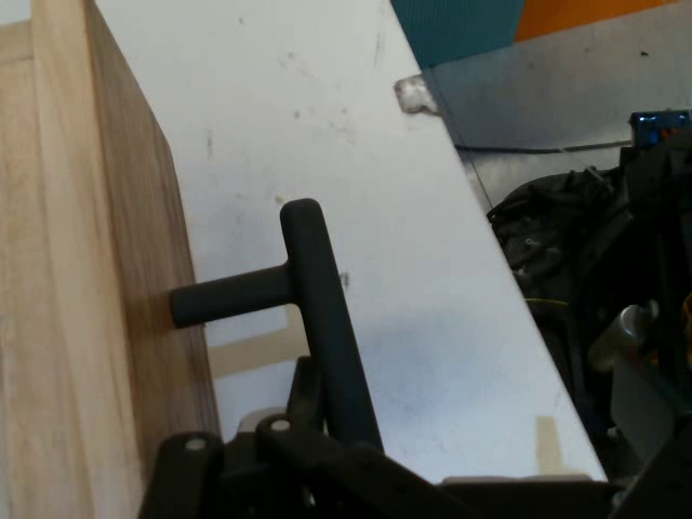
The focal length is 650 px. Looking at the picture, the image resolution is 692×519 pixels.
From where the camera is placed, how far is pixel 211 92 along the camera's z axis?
0.325 metres

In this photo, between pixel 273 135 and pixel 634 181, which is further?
pixel 634 181

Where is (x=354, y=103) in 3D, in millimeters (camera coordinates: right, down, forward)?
(4, -76, 318)

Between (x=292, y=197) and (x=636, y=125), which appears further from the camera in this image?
(x=636, y=125)

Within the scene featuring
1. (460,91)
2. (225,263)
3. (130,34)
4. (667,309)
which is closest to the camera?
(225,263)

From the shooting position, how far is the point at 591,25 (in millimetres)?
1020

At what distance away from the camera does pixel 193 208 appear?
300mm

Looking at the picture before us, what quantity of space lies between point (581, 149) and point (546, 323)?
13.93 inches

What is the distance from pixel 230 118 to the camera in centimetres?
31.8

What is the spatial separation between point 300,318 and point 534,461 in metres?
0.109

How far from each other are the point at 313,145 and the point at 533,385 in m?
0.146

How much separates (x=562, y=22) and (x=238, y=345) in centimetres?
90.0

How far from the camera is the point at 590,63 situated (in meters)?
0.995

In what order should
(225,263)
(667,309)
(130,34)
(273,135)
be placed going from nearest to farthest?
(225,263) → (273,135) → (130,34) → (667,309)

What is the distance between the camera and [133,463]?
137 mm

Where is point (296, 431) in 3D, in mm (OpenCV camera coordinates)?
(-10, 34, 128)

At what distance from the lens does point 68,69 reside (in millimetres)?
169

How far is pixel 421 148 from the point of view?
1.005 feet

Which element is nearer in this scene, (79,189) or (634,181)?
(79,189)

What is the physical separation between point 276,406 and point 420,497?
0.172m

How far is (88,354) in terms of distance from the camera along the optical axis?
145 millimetres

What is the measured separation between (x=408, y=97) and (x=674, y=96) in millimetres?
805

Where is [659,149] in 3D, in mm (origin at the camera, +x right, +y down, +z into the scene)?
(264, -92, 559)
